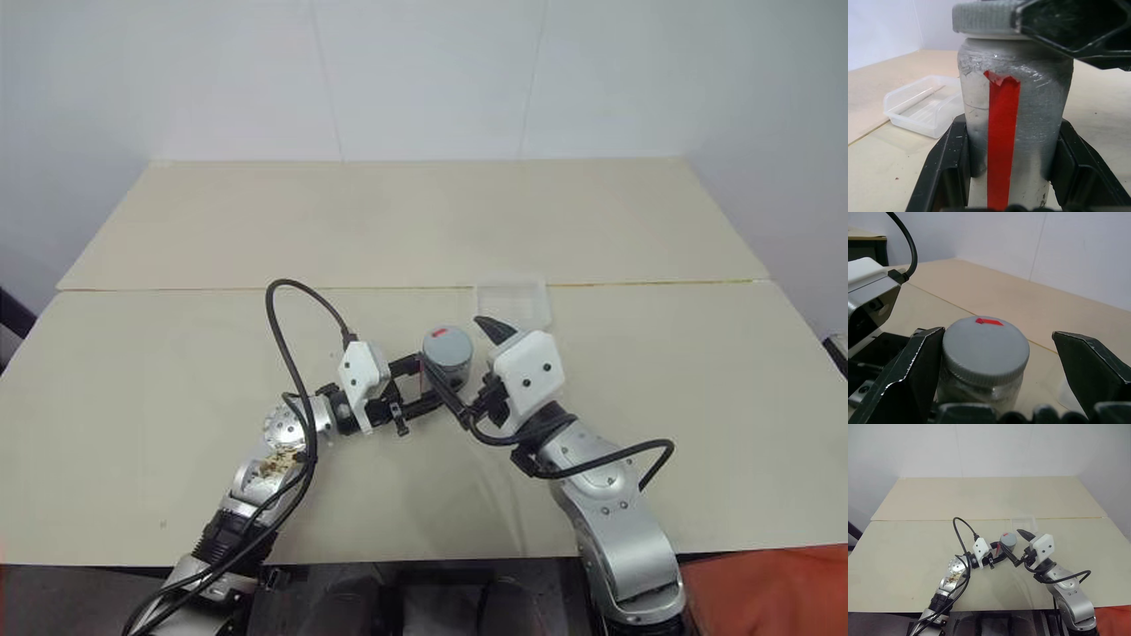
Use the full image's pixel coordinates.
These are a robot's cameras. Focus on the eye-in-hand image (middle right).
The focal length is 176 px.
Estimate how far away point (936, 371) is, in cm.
8.2
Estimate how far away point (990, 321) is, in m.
0.101
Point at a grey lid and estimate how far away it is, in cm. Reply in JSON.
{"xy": [985, 345], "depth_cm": 8.5}
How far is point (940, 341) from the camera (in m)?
0.091
